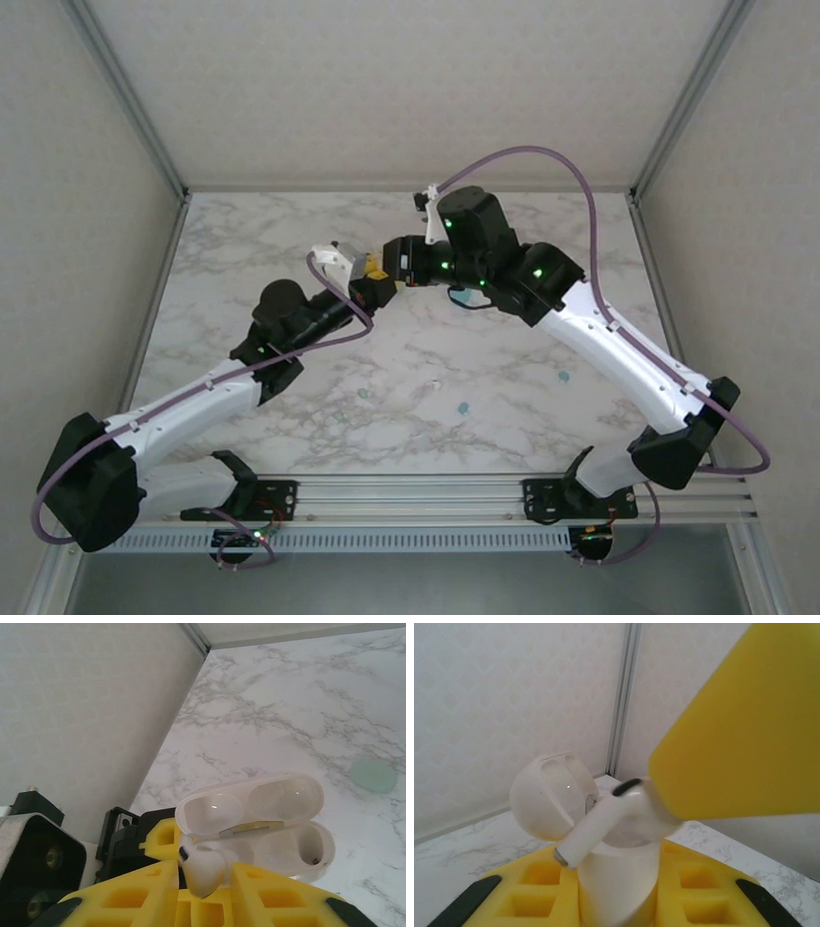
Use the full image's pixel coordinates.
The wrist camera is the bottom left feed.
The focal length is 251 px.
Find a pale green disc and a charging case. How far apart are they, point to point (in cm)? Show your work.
Pale green disc: at (374, 775), depth ≈ 38.0 cm
Charging case: at (273, 832), depth ≈ 10.5 cm
Offset across the image ≈ 23.5 cm
Depth offset = 38.0 - 10.5 = 27.5 cm
Total distance = √(offset across the image² + depth offset²) = √(23.5² + 27.5²) = 36.2 cm
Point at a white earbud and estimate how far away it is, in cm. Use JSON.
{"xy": [201, 864], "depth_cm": 8.6}
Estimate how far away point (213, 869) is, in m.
0.086
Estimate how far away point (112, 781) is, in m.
0.701
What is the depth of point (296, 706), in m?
0.507
